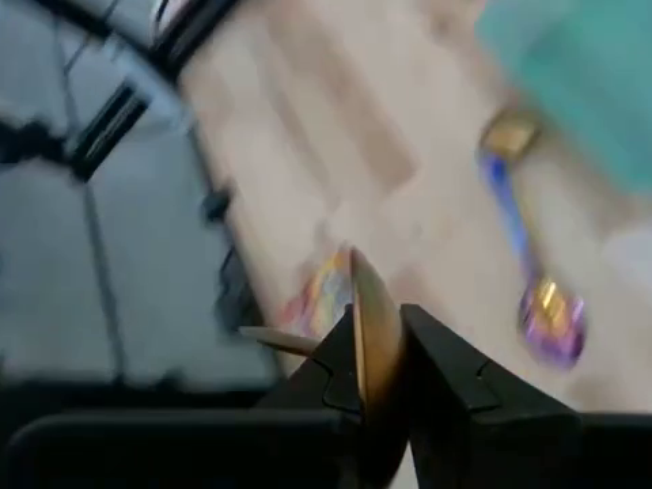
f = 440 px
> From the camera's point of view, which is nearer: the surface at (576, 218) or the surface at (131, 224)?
Looking at the surface at (576, 218) and the surface at (131, 224), what sits nearer the lens is the surface at (576, 218).
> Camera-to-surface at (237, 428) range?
Along the camera's viewing axis, the surface at (237, 428) is 0.036 meters out.
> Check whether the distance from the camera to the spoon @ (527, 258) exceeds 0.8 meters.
Nope.
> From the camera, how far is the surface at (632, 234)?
The z-distance from the camera to the surface at (632, 234) is 0.320 meters.
